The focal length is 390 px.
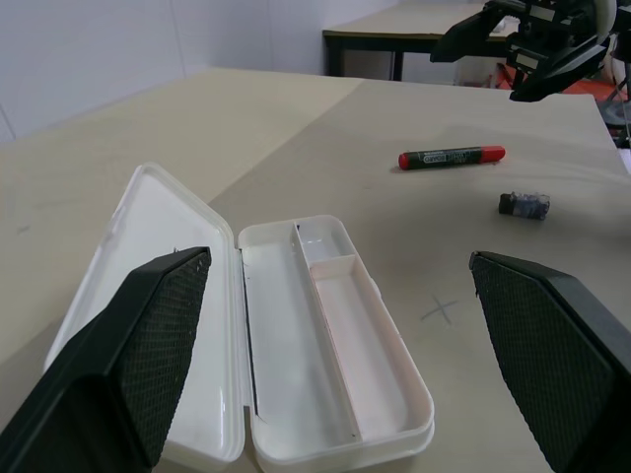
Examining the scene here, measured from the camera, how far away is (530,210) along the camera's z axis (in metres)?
0.359

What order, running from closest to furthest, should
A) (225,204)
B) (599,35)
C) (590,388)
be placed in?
(590,388)
(599,35)
(225,204)

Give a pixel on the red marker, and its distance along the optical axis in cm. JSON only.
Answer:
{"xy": [451, 156], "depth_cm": 45.4}

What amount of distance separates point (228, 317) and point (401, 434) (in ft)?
0.404

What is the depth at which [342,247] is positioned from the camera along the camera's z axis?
31.8cm

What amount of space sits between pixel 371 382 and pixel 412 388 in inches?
0.98

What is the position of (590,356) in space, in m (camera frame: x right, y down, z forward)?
(0.044, 0.019, 0.060)

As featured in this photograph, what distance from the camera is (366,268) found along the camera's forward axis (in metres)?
0.317

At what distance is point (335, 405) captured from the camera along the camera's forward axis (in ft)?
0.721

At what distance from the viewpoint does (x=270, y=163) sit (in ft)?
1.650

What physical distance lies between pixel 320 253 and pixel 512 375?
9.62 inches

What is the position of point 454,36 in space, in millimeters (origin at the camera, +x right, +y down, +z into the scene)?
(121, -177, 334)

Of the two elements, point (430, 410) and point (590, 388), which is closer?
point (590, 388)

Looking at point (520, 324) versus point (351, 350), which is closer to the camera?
point (520, 324)

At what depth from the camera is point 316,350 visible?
9.62 inches

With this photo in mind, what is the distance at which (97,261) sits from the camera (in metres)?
0.173

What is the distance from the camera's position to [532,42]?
0.950 ft

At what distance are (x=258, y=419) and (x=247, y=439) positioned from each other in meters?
0.011
